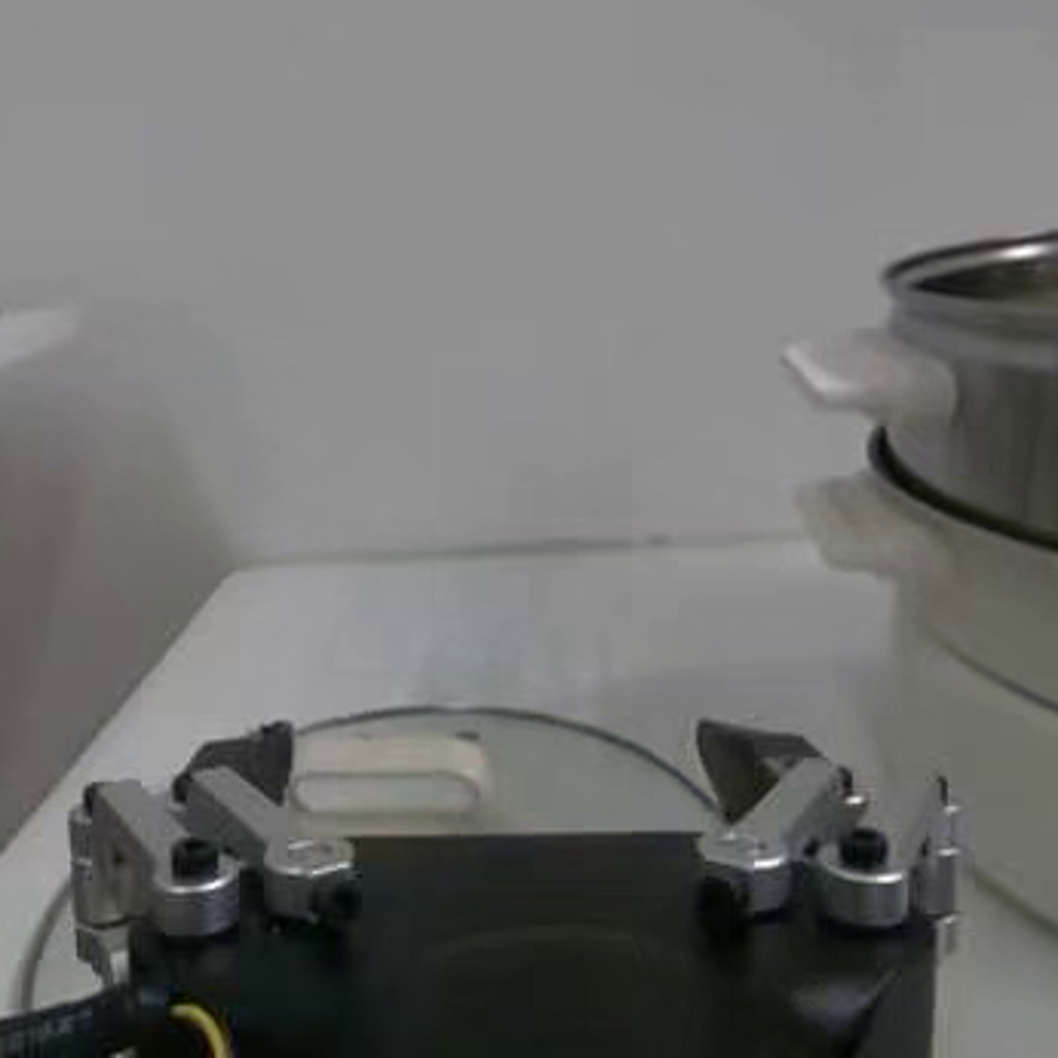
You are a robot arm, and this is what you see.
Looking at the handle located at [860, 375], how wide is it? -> approximately 0.054 m
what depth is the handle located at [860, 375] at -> approximately 0.356 m
